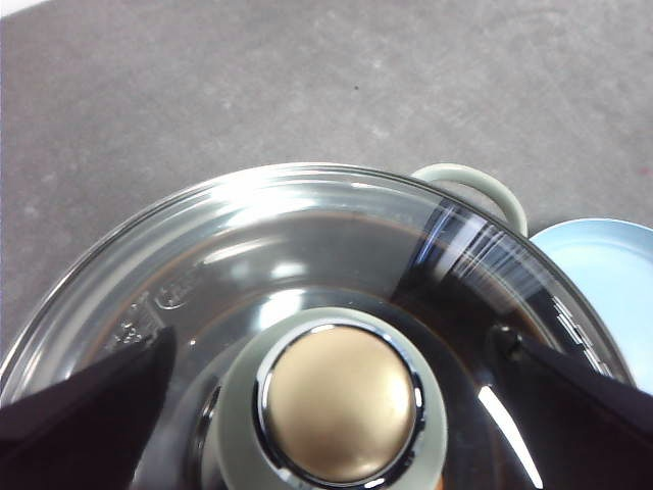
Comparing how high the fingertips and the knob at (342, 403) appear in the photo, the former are higher.
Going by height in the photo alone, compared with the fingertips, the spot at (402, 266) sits higher.
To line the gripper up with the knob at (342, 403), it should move 2 millimetres right and 11 millimetres down.
